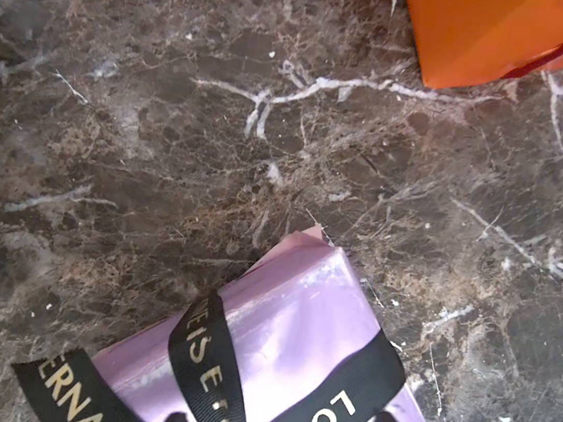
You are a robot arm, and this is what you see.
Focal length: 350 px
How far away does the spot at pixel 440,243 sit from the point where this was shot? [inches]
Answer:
9.8
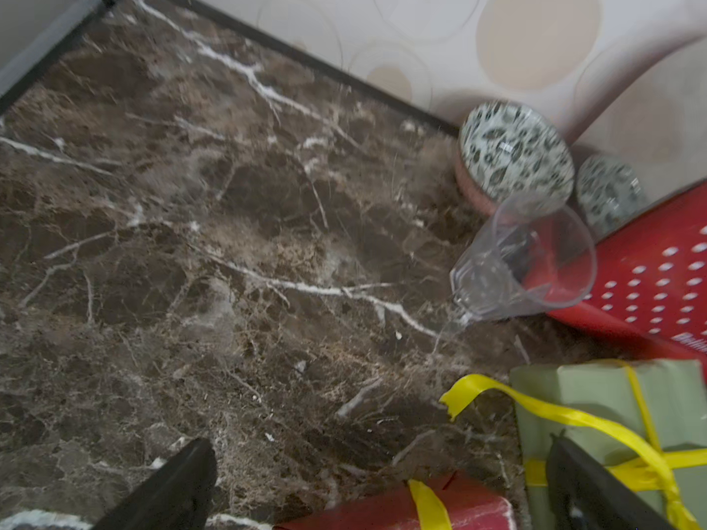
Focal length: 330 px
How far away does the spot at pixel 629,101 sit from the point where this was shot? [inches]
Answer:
10.5
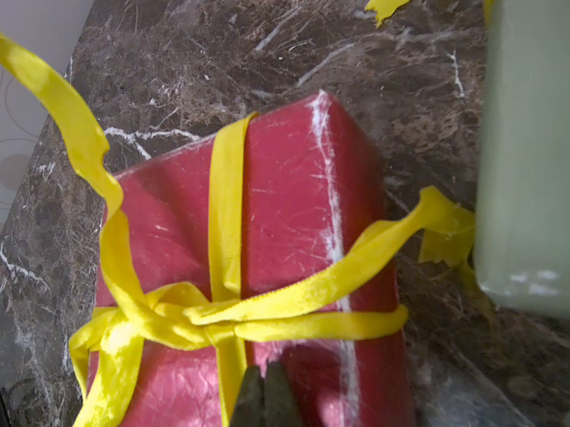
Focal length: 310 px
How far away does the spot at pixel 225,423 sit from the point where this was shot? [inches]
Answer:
4.0
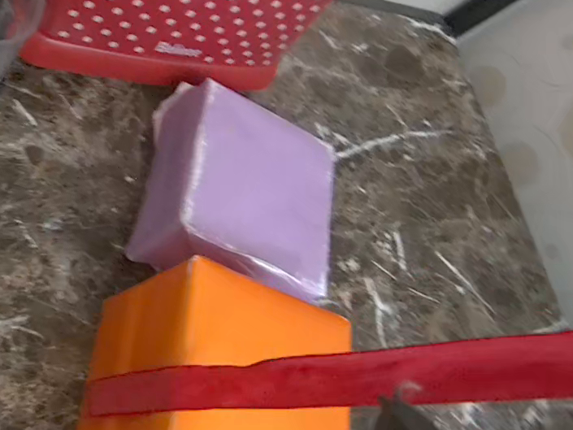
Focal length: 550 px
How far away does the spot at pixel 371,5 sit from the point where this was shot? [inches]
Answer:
31.1
